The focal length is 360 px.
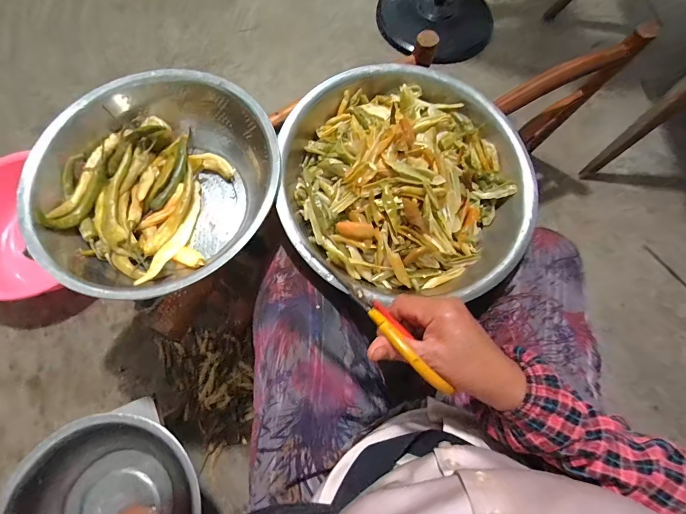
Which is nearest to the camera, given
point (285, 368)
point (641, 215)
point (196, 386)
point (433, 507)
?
point (433, 507)

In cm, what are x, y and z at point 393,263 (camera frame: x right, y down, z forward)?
(6.6, 0.9, 48.2)

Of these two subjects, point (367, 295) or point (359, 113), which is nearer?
point (367, 295)

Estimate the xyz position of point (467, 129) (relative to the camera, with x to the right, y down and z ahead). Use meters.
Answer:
(0.180, -0.186, 0.540)

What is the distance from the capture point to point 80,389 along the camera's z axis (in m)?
0.770

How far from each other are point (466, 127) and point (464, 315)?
1.110ft

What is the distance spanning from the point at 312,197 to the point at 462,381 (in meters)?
0.306

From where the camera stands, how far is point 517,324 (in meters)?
0.487

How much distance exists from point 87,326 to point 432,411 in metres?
0.816

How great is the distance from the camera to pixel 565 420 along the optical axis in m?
0.307

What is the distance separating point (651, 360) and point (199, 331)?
115.8 cm

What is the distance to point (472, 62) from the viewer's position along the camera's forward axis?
52.45 inches

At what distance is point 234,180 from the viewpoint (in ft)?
1.851

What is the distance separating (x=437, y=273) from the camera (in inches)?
20.19

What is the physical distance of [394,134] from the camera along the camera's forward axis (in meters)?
0.495

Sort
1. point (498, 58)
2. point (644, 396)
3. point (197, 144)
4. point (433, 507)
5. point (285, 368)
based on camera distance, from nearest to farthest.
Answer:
point (433, 507) → point (285, 368) → point (197, 144) → point (644, 396) → point (498, 58)

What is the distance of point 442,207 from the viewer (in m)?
0.497

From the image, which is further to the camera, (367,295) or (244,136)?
(244,136)

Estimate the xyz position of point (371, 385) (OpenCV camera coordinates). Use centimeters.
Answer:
(3.5, 16.6, 45.9)

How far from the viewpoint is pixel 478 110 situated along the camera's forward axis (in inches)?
21.80

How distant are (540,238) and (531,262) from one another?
3.9 centimetres

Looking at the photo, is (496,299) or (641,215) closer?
(496,299)

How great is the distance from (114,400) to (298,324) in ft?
2.026
